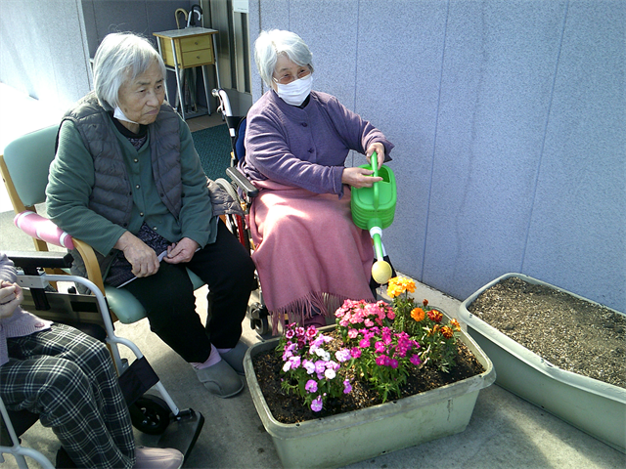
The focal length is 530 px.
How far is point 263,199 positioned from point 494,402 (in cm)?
124

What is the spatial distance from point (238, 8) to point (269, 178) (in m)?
2.90

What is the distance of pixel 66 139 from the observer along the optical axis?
6.09 feet

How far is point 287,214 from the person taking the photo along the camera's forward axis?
214cm

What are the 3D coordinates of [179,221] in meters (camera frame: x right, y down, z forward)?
(-0.53, -0.05, 2.12)

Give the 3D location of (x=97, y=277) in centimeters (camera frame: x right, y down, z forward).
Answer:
(-73, 14, 180)

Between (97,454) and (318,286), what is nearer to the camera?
(97,454)

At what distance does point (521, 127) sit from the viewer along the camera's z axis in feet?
7.04

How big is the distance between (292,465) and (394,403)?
1.29ft

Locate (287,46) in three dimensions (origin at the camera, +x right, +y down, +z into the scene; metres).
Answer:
(-0.10, -0.76, 2.14)

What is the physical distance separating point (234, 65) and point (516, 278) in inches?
153

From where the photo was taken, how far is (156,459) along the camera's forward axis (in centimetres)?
165

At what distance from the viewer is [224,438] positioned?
6.37 feet

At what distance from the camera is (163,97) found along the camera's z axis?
200cm

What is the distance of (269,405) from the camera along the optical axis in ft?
5.83

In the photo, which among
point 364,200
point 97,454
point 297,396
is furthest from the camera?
point 364,200

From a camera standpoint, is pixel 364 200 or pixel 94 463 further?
pixel 364 200

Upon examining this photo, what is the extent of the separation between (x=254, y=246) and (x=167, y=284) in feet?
1.69

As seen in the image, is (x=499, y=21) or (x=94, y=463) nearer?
(x=94, y=463)

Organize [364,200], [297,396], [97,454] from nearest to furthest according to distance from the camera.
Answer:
[97,454], [297,396], [364,200]

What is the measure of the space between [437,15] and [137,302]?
1696 millimetres

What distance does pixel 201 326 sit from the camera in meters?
2.03

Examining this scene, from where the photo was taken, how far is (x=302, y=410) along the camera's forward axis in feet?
5.78
